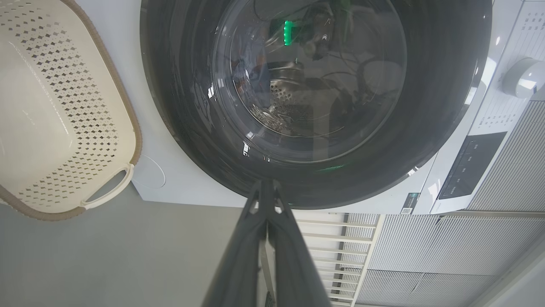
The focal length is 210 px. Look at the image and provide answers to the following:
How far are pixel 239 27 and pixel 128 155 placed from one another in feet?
1.03

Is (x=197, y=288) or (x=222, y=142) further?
(x=197, y=288)

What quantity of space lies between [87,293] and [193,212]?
434mm

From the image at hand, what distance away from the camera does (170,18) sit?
270 mm

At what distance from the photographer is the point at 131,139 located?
0.40m

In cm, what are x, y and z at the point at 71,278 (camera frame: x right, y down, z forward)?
(-39.6, 25.7, 38.1)

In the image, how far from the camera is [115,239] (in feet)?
1.60

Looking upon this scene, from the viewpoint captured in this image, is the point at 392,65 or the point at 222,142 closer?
the point at 392,65

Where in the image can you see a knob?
[526,77]

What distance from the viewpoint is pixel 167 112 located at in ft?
1.13

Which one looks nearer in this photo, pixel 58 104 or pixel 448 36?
pixel 448 36

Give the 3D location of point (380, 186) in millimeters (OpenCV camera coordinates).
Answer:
(185, 67, 359)

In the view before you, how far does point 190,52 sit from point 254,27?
0.336ft

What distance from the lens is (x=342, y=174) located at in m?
0.38

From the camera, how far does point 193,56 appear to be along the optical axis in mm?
304

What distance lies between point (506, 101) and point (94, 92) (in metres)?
0.67

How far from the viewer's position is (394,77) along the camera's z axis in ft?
0.98

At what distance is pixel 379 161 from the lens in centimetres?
34.9
